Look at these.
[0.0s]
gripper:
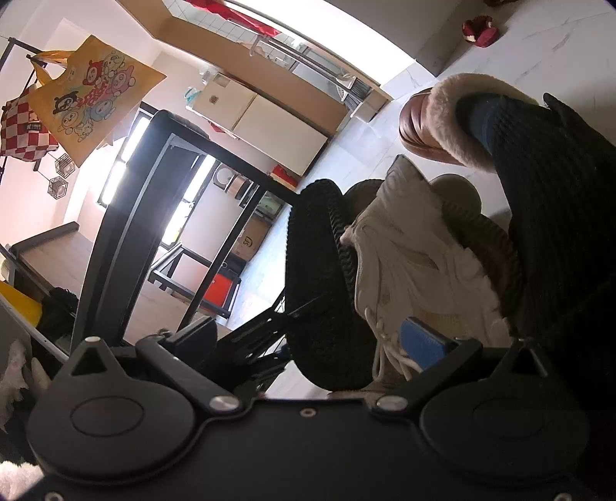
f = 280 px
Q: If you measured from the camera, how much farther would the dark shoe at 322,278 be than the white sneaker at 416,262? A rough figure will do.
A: Close to 13 cm.
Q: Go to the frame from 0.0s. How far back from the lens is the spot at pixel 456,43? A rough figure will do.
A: I'd estimate 72 cm.
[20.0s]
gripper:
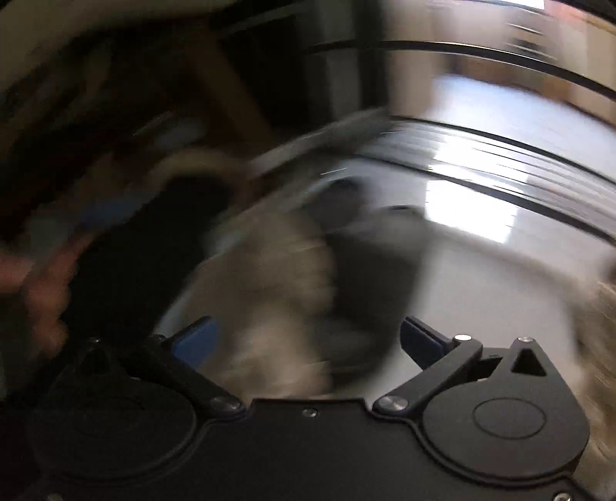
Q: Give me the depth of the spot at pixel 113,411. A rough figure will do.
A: Somewhere near 4 cm.
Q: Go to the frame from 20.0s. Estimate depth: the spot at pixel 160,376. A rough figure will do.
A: Somewhere near 7 cm.
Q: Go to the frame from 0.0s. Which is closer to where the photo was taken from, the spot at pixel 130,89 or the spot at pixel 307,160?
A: the spot at pixel 130,89
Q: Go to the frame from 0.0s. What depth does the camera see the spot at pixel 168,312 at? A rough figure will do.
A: 114 cm from the camera.
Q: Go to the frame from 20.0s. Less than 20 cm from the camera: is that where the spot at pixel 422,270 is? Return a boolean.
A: false
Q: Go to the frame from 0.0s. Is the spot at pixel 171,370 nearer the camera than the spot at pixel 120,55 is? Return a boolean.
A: true
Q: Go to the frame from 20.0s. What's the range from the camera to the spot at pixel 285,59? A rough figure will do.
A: It's roughly 61 cm from the lens.
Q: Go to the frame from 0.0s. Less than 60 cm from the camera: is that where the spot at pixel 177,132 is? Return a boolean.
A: true
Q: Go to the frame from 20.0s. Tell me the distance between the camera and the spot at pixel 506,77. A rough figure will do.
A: The depth is 173 cm.
